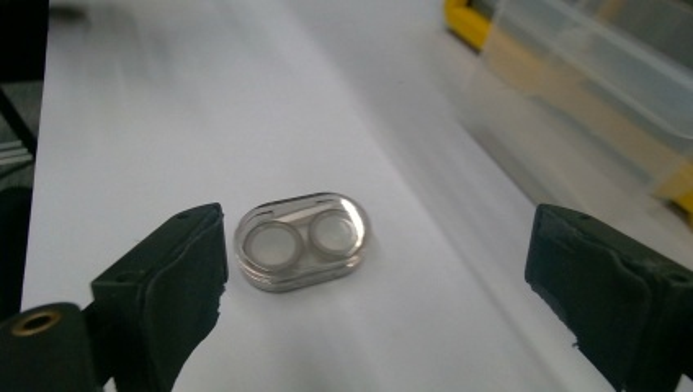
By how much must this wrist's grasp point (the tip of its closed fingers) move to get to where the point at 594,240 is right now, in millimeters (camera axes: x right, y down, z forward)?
(43, 3, -38)

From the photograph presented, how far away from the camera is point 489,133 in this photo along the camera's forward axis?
0.255 metres

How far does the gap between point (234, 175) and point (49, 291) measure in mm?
99

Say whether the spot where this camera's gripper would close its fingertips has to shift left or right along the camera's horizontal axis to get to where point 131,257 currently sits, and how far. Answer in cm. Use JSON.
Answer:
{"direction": "left", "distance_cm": 5.0}

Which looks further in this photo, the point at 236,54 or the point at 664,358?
the point at 236,54

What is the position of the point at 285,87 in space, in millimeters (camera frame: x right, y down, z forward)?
(-46, -81, 266)

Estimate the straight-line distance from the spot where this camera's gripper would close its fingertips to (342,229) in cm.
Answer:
6.2

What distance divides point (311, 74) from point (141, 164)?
0.141m

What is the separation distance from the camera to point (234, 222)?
0.187 metres

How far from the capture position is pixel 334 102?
261 millimetres

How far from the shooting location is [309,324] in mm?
157

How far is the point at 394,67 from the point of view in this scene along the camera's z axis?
0.299m

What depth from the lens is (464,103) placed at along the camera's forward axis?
0.275 m

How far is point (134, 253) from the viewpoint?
0.226 feet

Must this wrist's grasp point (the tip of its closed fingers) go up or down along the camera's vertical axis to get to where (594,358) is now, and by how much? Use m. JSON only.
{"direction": "down", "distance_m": 0.028}

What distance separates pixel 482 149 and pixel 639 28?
10.7 centimetres

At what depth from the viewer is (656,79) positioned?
0.126 m

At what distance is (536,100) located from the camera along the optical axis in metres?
0.185

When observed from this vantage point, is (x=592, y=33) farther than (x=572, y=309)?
Yes

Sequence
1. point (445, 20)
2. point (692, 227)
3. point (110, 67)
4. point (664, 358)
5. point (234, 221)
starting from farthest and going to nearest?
1. point (445, 20)
2. point (110, 67)
3. point (692, 227)
4. point (234, 221)
5. point (664, 358)

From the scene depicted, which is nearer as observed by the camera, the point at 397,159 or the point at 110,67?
the point at 397,159

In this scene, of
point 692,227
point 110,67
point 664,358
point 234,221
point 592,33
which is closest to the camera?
point 664,358

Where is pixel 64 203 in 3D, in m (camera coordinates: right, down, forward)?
(-0.146, 0.004, 0.184)

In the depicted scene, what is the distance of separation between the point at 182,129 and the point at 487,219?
0.643 ft

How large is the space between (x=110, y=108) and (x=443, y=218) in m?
0.224

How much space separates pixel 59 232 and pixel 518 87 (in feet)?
0.815

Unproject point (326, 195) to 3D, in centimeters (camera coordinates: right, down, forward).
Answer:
(-1.0, 0.0, 18.8)
